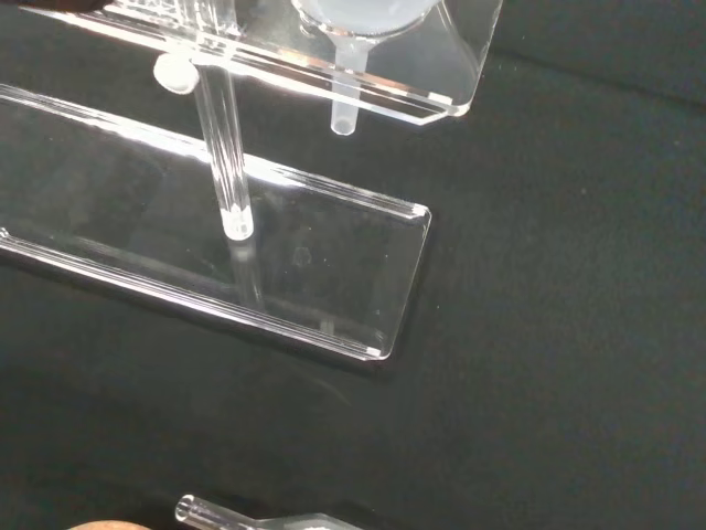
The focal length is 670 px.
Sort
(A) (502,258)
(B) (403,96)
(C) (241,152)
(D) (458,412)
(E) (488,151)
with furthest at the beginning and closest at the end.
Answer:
(E) (488,151) > (A) (502,258) > (D) (458,412) > (C) (241,152) > (B) (403,96)

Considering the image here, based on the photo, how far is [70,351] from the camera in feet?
1.108

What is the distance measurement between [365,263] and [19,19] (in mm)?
278

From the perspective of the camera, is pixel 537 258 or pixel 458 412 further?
pixel 537 258

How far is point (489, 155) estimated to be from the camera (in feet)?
1.351

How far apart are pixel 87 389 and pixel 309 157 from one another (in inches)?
6.96

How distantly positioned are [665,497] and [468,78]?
0.242 meters

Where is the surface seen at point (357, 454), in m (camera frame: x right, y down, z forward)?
(0.001, 0.090, 0.325)

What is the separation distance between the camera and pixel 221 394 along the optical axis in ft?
1.092

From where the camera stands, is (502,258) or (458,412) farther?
(502,258)

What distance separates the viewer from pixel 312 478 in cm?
31.8

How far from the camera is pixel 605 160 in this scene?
41.6 centimetres

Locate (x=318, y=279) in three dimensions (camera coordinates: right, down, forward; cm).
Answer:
(-2.1, 0.7, 36.4)

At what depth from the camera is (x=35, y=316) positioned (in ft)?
1.131

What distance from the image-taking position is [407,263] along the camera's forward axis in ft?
1.223

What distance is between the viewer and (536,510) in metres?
0.319

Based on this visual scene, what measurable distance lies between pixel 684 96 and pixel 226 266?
31.6 centimetres
